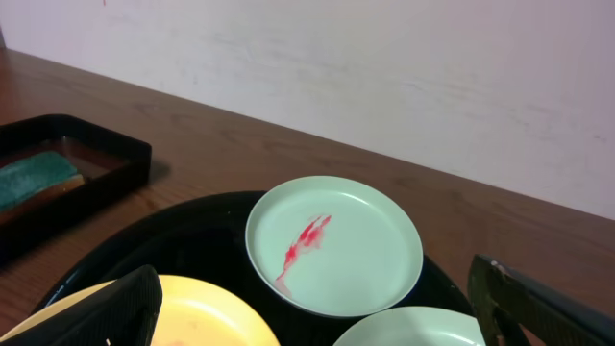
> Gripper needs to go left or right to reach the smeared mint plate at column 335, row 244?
right
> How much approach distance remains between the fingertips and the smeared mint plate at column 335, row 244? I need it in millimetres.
207
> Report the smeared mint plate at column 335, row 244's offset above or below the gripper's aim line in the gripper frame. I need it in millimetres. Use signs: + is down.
144
